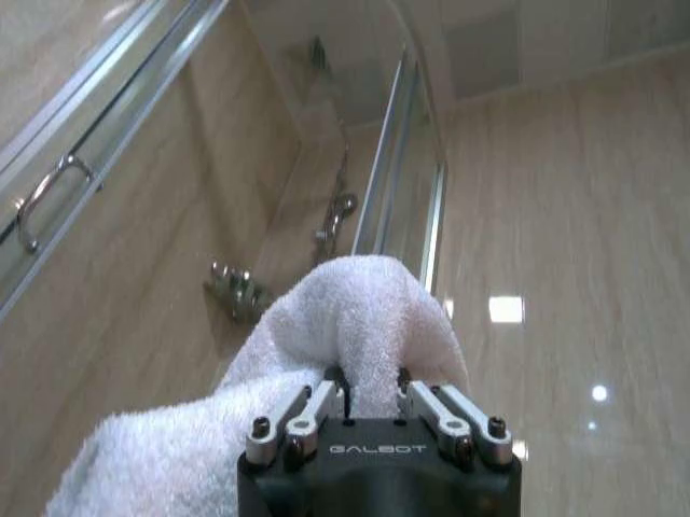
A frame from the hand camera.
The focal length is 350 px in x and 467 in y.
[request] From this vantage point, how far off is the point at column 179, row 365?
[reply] About 122.3 cm from the camera.
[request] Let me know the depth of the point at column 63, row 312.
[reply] I'd say 91.4 cm.
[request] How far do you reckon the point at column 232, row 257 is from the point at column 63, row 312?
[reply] They're about 58.4 cm apart.
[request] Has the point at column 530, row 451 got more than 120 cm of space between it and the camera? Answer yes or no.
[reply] no
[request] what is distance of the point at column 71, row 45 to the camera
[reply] Roughly 92.7 cm.
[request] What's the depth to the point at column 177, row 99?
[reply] About 121.4 cm from the camera.
